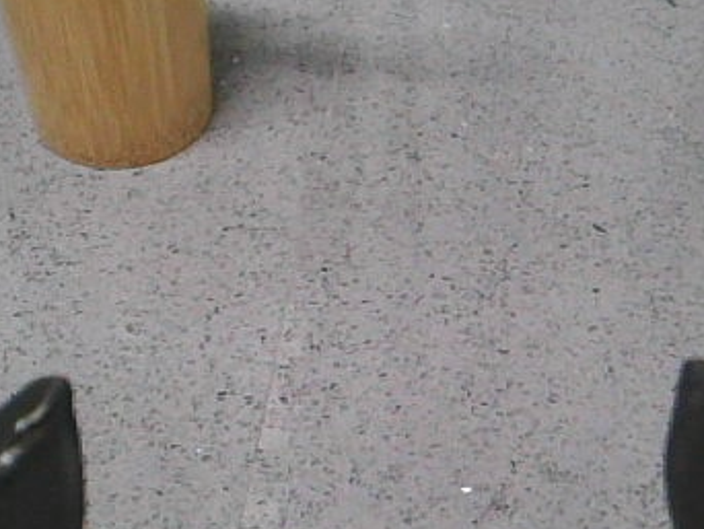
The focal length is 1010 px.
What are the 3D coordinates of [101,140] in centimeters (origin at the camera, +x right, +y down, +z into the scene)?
(-10.4, -5.1, 41.9)

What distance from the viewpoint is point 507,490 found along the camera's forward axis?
34.8cm

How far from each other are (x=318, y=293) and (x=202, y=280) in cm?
4.5

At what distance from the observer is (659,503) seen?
0.348 metres

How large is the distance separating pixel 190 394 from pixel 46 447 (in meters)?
0.266

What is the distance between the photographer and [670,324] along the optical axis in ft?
1.292

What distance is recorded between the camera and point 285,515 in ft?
1.115

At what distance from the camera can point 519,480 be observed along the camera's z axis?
35.1 cm

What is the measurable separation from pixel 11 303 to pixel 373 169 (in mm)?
157

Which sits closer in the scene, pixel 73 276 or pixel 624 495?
pixel 624 495

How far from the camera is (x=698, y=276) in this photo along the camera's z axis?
409 millimetres

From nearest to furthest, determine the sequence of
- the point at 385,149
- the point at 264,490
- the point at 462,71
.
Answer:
1. the point at 264,490
2. the point at 385,149
3. the point at 462,71

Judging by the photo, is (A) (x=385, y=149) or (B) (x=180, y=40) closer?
(B) (x=180, y=40)

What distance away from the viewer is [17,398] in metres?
0.109

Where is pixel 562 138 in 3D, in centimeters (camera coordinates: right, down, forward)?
(9.7, -5.7, 45.8)

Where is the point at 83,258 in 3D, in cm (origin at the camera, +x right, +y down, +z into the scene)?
(-10.6, -0.3, 40.3)

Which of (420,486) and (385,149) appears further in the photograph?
(385,149)

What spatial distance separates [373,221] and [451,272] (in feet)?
0.134

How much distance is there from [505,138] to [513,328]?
106 mm

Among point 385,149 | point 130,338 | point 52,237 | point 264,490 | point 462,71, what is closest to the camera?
point 264,490

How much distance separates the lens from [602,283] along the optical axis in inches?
15.95

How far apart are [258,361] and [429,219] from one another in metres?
0.098

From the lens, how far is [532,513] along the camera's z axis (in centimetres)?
34.3
